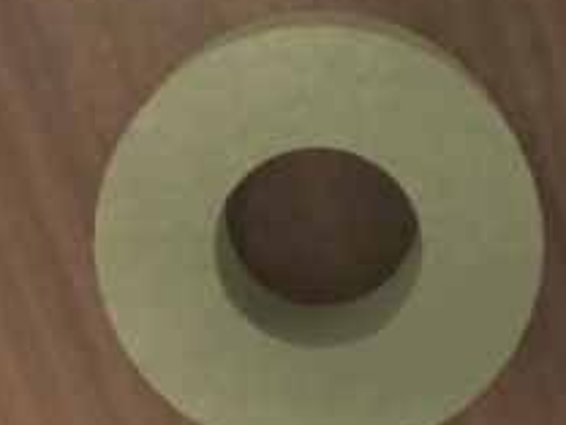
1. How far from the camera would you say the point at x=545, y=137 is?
21.1cm.
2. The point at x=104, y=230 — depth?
20.0cm.
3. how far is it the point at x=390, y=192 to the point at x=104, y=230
4.8cm.
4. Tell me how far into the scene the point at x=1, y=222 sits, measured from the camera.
22.0cm.
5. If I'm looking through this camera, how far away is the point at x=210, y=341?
20.4cm.
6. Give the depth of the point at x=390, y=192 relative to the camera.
21.5cm.
